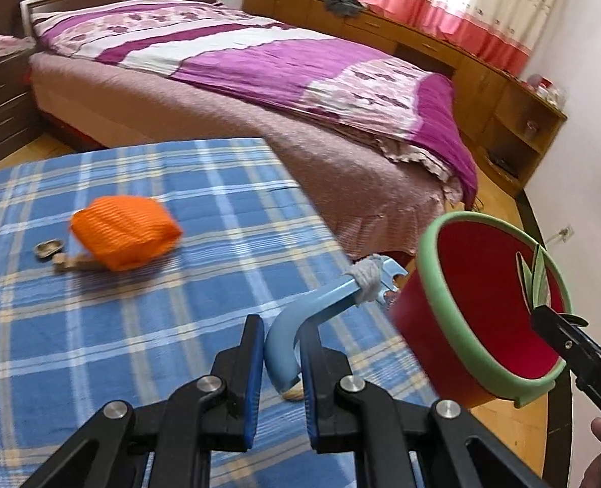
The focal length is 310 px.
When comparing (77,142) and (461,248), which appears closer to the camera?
(461,248)

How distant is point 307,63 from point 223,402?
3.961ft

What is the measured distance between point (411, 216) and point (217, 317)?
22.55 inches

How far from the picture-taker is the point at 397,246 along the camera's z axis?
0.740 m

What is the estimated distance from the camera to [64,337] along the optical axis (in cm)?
17.1

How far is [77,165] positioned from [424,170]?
680 millimetres

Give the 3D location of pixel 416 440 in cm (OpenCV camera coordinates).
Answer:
(3.0, 5.0, 6.3)

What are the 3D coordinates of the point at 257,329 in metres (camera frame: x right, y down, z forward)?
(-0.015, 0.030, 0.107)

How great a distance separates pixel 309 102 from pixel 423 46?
2.415m

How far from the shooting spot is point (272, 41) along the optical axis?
4.280ft

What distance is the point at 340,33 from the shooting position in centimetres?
248.1

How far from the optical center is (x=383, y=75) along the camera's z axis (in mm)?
1170

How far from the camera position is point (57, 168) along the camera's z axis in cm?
28.5

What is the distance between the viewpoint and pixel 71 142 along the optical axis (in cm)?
112.1

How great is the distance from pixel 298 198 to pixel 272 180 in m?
0.041

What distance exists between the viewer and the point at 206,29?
1.323 meters

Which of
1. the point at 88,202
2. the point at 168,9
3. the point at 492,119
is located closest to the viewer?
the point at 88,202

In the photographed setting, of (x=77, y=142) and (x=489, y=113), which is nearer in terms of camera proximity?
(x=77, y=142)

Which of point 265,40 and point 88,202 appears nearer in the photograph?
point 88,202

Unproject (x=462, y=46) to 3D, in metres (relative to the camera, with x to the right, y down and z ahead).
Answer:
(1.651, -1.961, 2.327)

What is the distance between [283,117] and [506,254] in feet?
1.942

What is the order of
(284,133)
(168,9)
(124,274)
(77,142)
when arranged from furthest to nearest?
(168,9), (77,142), (284,133), (124,274)

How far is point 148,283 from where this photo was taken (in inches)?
8.91
